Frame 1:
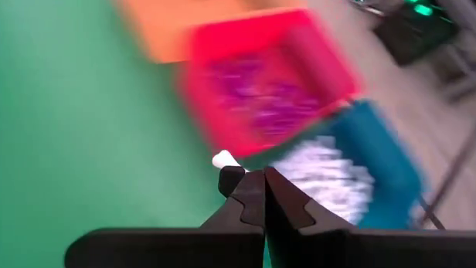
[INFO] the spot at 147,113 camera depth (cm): 27
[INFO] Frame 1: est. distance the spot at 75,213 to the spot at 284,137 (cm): 21
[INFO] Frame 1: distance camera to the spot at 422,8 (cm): 200
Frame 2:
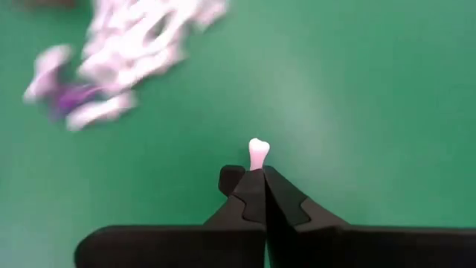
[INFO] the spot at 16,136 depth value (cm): 13
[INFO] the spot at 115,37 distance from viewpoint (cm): 14
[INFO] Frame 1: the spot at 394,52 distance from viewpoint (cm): 224
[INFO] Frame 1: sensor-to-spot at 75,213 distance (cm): 21
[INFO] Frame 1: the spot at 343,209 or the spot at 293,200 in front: spot at 293,200
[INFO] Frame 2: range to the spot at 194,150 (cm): 13
